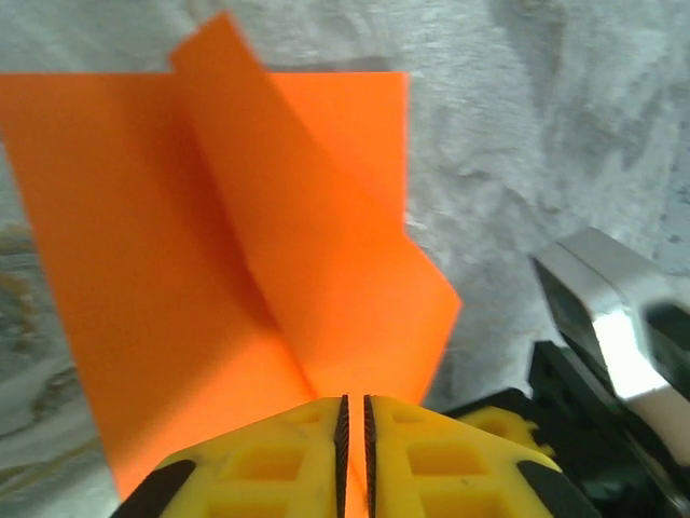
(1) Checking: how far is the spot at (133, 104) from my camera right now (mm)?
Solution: 76 mm
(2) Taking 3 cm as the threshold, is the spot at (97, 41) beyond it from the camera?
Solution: Yes
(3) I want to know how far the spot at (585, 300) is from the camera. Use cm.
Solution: 11.7 cm
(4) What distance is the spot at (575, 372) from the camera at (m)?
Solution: 0.168 m
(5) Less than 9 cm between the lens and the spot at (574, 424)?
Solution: No
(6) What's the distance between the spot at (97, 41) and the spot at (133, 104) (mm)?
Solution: 11 mm
